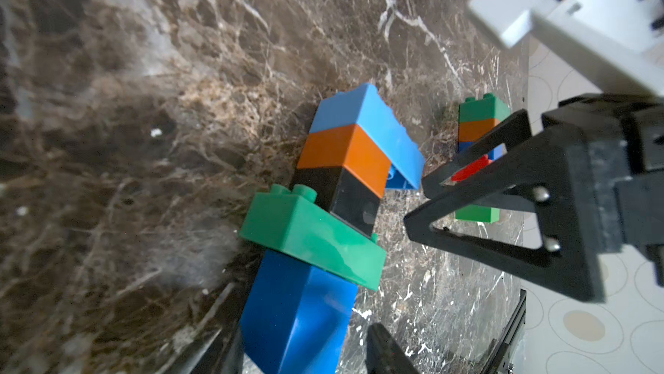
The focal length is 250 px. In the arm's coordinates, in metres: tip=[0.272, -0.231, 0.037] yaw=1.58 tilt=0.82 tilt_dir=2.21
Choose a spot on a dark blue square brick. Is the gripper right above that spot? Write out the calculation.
Dark blue square brick: pixel (293, 300)
Going straight down, the gripper lands at: (302, 337)
Error right in the picture: about -0.005 m
Error up in the picture: about 0.014 m
Picture right, in the arm's axes = (cos(yaw), sin(yaw)) = (cos(1.58), sin(1.58)) = (-0.009, 1.000)
Picture up, in the arm's axes = (-sin(yaw), cos(yaw)) = (-1.000, -0.009)
Move = error right * picture right + error up * picture up = -0.005 * (-0.009, 1.000) + 0.014 * (-1.000, -0.009) = (-0.014, -0.005) m
Target = tip + move = (0.272, -0.231) + (-0.014, -0.005) = (0.258, -0.236) m
Distance to move = sqrt((-0.014)^2 + (-0.005)^2) = 0.015 m
Lined up (within 0.02 m)? 0.015 < 0.02, so yes
